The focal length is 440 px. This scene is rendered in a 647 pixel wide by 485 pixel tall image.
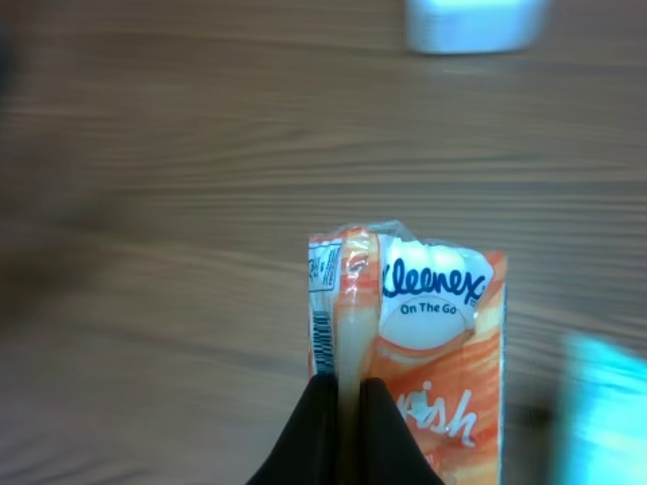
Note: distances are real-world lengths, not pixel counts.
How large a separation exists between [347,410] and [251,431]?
0.253m

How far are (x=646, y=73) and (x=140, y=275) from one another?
44.6cm

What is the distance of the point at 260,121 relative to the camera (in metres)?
0.394

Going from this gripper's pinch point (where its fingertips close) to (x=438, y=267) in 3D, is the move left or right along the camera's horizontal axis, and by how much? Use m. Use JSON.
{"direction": "right", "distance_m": 0.020}

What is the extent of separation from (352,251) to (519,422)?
0.833ft

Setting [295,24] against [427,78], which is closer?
[427,78]

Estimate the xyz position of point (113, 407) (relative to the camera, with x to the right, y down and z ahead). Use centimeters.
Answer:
(-15.6, 12.4, 33.8)

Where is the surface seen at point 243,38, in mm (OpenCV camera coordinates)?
(-77, -198, 428)

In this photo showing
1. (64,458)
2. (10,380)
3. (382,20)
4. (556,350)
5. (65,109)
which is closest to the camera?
(556,350)

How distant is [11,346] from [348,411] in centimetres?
38.6

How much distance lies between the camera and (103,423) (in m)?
0.335

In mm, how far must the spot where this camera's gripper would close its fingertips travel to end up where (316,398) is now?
17

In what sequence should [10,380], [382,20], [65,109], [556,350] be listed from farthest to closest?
[65,109], [382,20], [10,380], [556,350]

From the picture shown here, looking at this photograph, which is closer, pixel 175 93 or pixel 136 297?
pixel 136 297

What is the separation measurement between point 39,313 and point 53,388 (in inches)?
2.54

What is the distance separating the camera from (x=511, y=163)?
336mm

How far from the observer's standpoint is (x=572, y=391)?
28.0cm

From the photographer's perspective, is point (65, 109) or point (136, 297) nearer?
point (136, 297)

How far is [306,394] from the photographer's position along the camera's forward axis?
0.083 meters

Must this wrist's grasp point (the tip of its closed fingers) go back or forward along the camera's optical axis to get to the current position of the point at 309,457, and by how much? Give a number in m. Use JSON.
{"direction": "back", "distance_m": 0.032}

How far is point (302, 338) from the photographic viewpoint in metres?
0.326

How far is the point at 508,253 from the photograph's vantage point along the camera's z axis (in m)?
0.315

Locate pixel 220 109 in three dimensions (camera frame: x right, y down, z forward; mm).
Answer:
(-93, -121, 406)

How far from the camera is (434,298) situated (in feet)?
0.319

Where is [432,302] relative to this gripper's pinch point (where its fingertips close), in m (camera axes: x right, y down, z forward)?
(0.018, -0.021, 0.002)

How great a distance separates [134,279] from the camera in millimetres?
368

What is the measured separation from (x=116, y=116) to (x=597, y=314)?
443 millimetres
